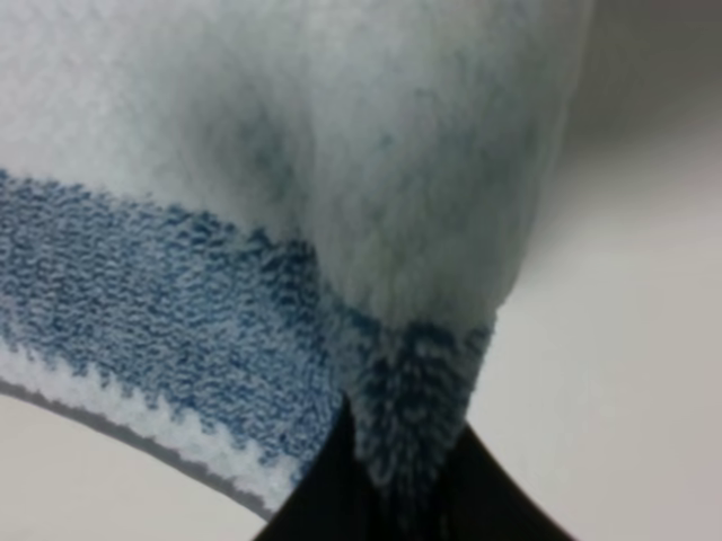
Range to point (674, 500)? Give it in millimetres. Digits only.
178

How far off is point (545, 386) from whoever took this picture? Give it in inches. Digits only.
6.7

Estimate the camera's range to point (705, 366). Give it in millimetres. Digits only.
163

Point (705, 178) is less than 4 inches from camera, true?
No

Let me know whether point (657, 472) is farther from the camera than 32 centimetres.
No

